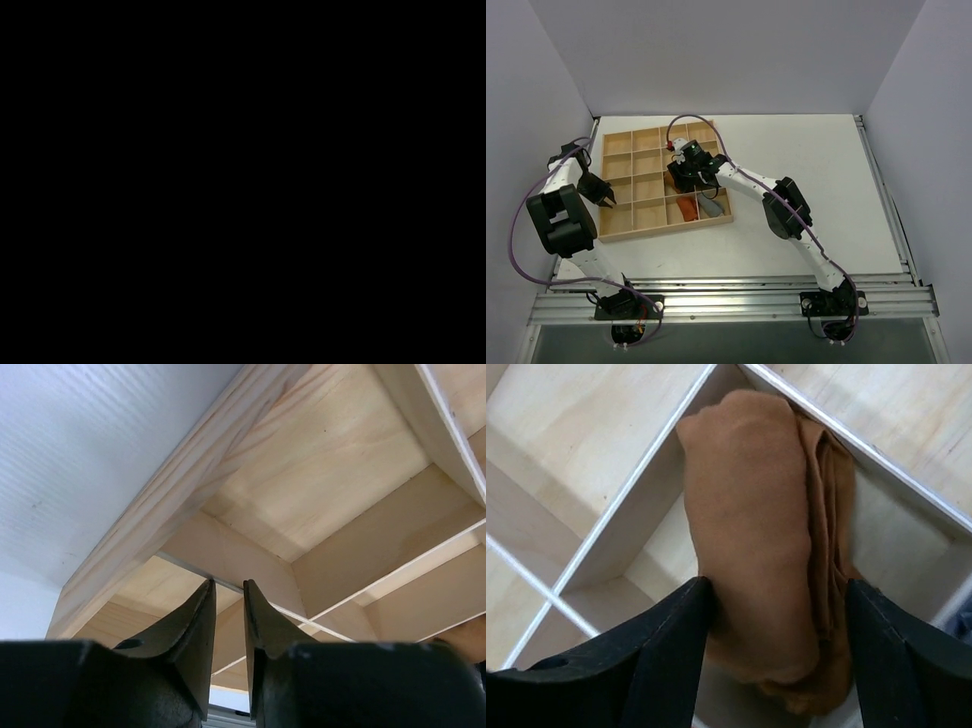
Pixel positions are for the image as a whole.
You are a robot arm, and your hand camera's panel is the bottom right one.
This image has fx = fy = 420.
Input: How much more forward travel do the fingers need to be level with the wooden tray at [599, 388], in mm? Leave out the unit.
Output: 92
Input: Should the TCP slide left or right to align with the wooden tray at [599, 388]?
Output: left
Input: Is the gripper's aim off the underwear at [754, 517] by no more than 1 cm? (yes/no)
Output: No.
